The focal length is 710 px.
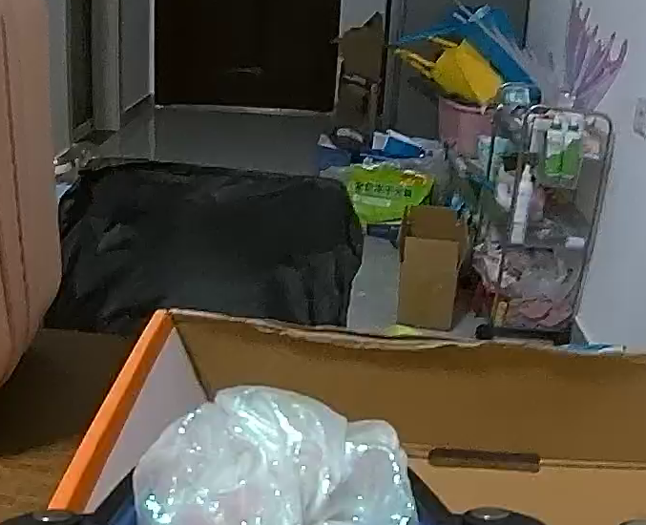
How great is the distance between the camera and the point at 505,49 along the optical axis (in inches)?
82.88

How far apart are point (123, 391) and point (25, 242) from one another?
13.1 cm

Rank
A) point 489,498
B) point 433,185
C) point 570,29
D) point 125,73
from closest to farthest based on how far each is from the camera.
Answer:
point 489,498 < point 570,29 < point 433,185 < point 125,73

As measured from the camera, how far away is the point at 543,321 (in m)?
1.98

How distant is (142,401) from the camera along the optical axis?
273 millimetres

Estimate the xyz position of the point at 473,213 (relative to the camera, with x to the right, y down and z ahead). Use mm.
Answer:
(477, -158, 2230)

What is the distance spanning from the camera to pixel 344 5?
434.1 cm

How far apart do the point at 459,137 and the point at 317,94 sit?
7.419ft

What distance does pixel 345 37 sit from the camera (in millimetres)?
4247

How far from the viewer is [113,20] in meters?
3.63

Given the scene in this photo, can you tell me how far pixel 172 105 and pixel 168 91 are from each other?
0.10m

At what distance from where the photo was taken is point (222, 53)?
4.48 m

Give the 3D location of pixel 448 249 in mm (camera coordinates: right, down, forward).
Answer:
(351, -38, 1973)

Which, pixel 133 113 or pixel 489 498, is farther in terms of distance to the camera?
pixel 133 113

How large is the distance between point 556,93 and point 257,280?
1.37 metres

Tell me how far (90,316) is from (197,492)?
106.7 cm

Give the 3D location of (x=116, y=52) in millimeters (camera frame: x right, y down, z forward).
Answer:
(-1111, -1166, 3689)

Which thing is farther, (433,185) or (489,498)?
(433,185)

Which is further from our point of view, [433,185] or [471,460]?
[433,185]

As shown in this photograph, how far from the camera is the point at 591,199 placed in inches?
72.94

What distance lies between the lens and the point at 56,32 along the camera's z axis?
296.3 centimetres

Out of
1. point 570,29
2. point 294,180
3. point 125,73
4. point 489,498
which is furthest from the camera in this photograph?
point 125,73

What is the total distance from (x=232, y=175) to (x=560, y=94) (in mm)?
1331
